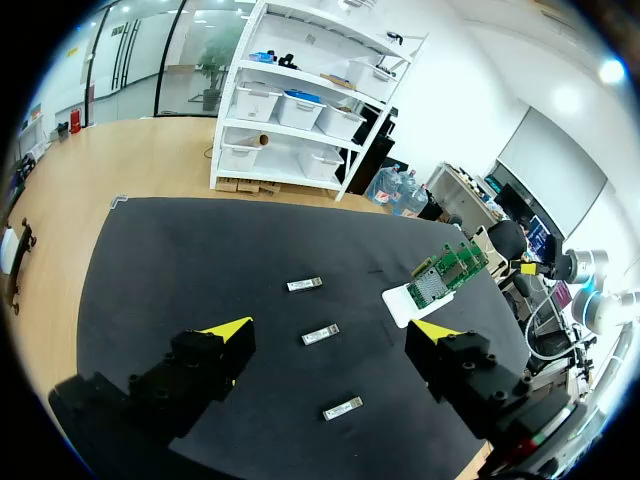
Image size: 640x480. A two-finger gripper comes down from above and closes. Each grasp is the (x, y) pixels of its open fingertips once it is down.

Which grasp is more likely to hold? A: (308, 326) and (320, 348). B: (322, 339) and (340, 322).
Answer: A

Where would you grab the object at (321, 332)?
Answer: [[314, 325], [325, 345]]

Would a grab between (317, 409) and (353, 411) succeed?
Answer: No

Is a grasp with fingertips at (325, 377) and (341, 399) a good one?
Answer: No

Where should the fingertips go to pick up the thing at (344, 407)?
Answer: [[336, 397], [346, 418]]

